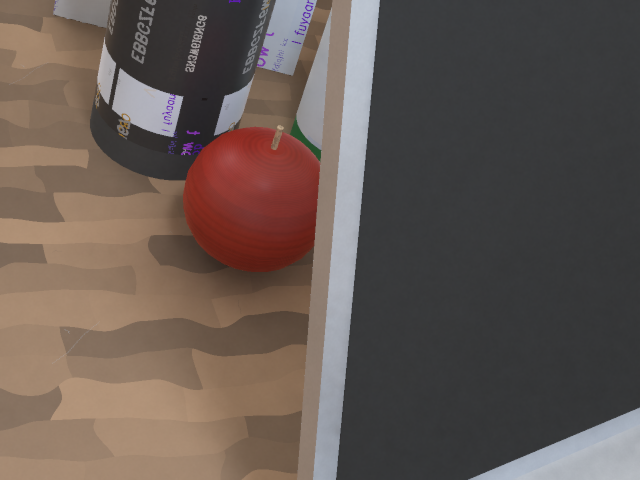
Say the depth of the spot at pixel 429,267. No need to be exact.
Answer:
Approximately 0.33 meters
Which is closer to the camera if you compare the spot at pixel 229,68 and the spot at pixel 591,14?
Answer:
The spot at pixel 591,14
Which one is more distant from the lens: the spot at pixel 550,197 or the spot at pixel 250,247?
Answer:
The spot at pixel 250,247
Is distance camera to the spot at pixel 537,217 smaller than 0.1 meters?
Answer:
No
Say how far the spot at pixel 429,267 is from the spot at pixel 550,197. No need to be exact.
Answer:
Approximately 0.05 meters
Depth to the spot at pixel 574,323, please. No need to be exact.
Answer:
Approximately 0.39 meters
